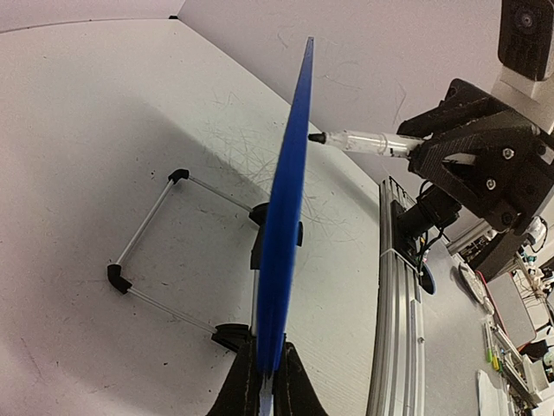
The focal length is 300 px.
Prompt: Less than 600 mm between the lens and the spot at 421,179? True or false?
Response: False

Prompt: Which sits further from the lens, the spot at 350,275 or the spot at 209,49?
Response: I think the spot at 209,49.

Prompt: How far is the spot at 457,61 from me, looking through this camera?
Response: Somewhere near 553 mm.

